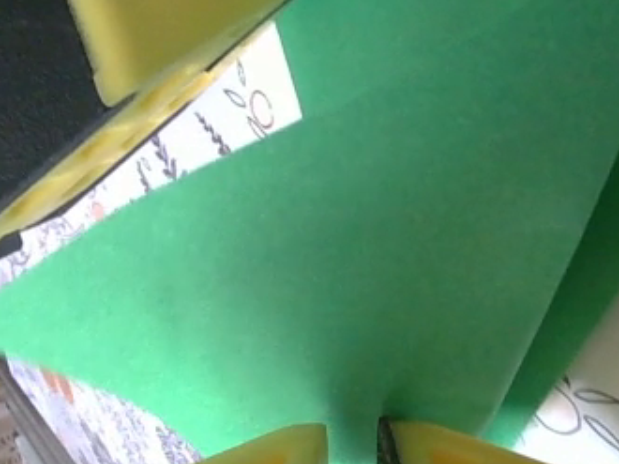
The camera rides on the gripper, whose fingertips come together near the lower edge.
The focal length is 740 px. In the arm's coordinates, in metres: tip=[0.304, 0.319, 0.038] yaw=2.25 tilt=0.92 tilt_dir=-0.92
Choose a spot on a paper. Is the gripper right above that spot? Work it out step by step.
Paper: at (370, 271)
Where the gripper would land: (368, 449)
Offset right in the picture ≈ -0.002 m
Offset up in the picture ≈ 0.025 m
Picture right, in the arm's axes = (cos(yaw), sin(yaw)) = (cos(2.25), sin(2.25)) = (-0.628, 0.778)
Picture up, in the arm's axes = (-sin(yaw), cos(yaw)) = (-0.778, -0.628)
Move = offset right · picture right + offset up · picture up = -0.002 · (-0.628, 0.778) + 0.025 · (-0.778, -0.628) = (-0.018, -0.017) m
Goal = tip + move = (0.304, 0.319) + (-0.018, -0.017) = (0.286, 0.302) m
Length of the move = √((-0.018)² + (-0.017)²) = 0.025 m
Lined up (within 0.02 m)? 0.025 ≥ 0.02, so no
